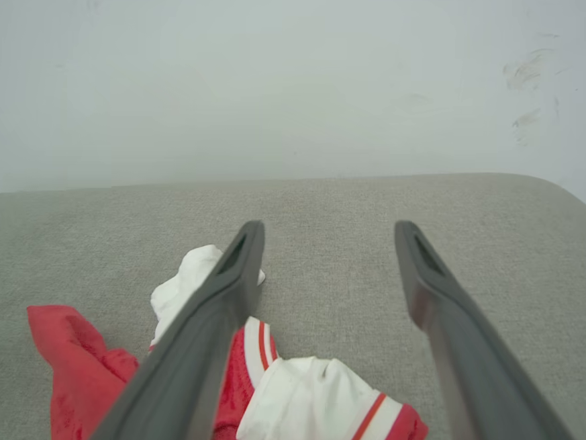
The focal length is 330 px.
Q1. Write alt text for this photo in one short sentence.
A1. Two dark gripper fingers reach over crumpled red and white fabric on a grey surface.

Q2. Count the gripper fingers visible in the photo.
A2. Two gripper fingers

Q3. depth check: the spot at pixel 306,410 vs pixel 382,1, which is farther
Use a full sentence.
A3. From the camera's viewpoint, the farther of the spot at pixel 306,410 and pixel 382,1 is pixel 382,1.

Q4. Calculate the distance from pixel 382,1 to the spot at pixel 306,410. Give it in millimetres. Use a full sentence.
A4. Between pixel 382,1 and the spot at pixel 306,410, the distance is 564 mm.

Q5. Please compute the straight-line distance between pixel 570,127 and pixel 198,240. Give it in millimetres. Use a full sentence.
A5. The segment joining pixel 570,127 and pixel 198,240 has a length of 685 mm.

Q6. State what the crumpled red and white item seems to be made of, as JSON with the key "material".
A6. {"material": "fabric"}

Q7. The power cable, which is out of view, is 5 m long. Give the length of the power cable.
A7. 5 m

Q8. Depth reading at pixel 198,240, in millimetres? Use a full sentence.
A8. Along the camera's viewing axis, pixel 198,240 is 378 mm out.

